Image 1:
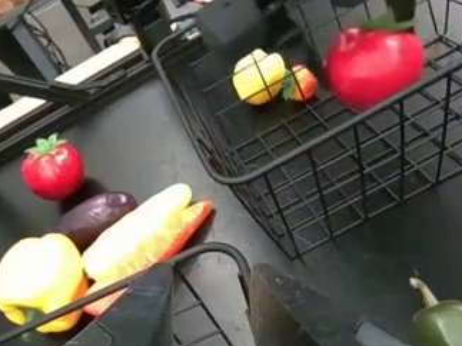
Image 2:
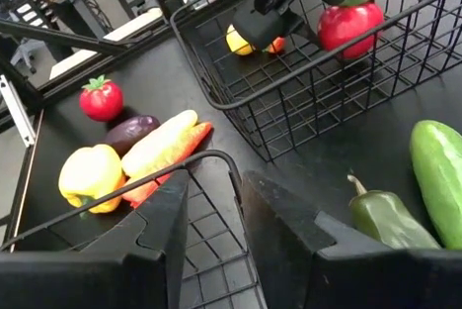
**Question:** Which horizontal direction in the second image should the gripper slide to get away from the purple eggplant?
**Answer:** right

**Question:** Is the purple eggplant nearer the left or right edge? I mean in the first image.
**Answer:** left

